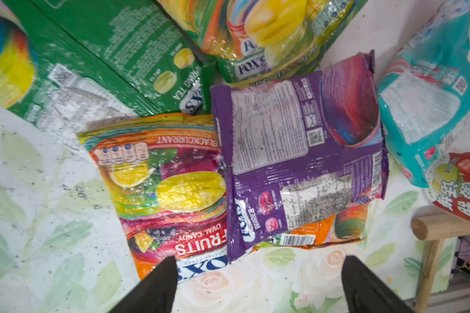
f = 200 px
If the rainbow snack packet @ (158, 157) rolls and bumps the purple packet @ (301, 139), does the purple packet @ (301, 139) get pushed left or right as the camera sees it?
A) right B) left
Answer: A
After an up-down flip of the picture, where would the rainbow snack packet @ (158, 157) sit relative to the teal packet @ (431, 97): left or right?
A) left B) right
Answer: A
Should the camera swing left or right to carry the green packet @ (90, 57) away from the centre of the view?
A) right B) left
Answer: A
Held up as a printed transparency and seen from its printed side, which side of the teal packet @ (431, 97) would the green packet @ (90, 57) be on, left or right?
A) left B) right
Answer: A
